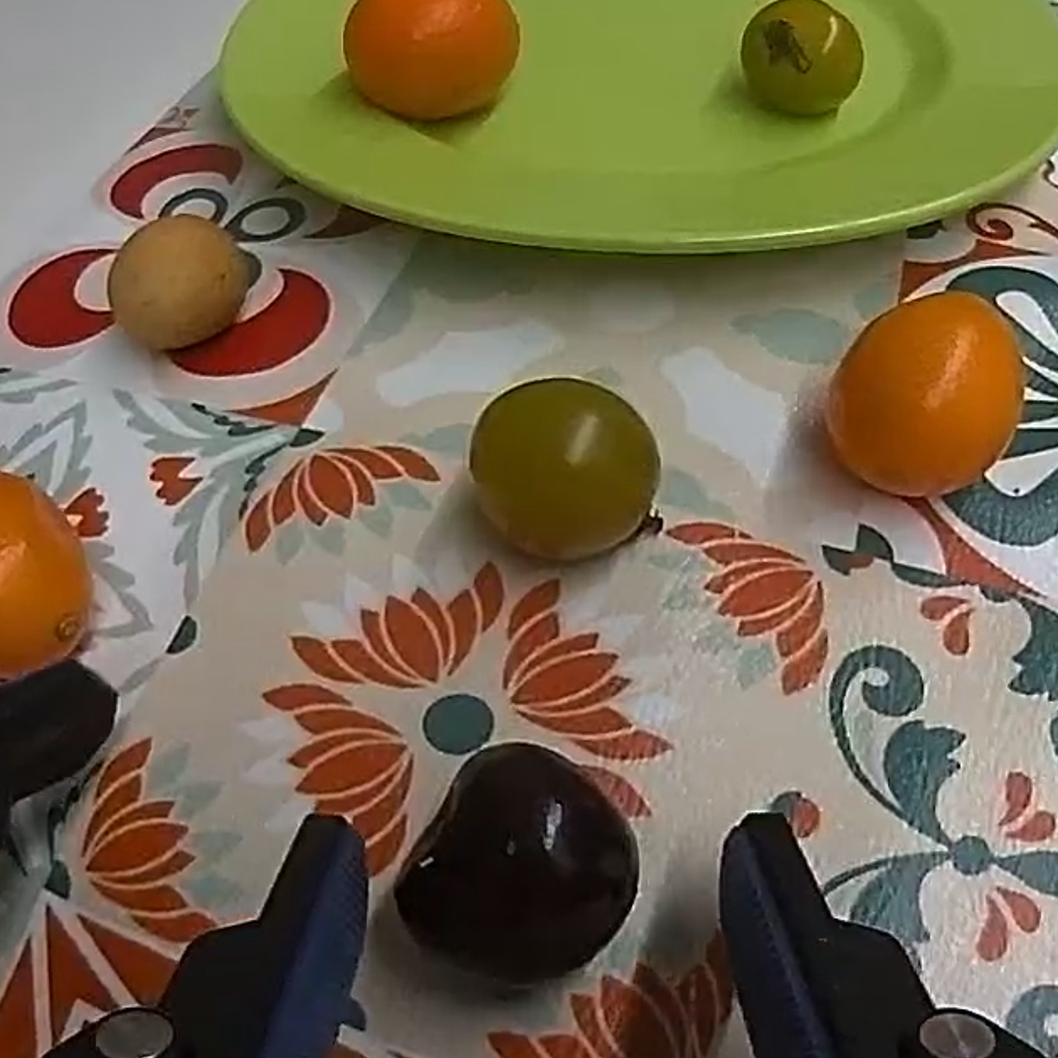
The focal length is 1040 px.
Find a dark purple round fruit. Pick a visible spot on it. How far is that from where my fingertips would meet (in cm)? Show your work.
Where the fingertips would meet: pixel (552, 849), depth ≈ 12.9 cm
Dark purple round fruit: pixel (517, 867), depth ≈ 11.5 cm
Ahead = object depth − fingertip depth = 11.5 − 12.9 = -1.4 cm
Right of the fingertips ≈ -0.4 cm
Down from the fingertips ≈ -0.2 cm
Distance = √(ahead² + right² + down²) = √((-1.4)² + (-0.4)² + (-0.2)²) = 1.5 cm
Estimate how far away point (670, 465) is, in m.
0.174
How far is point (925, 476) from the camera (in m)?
0.152
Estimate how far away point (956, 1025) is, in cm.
7.5
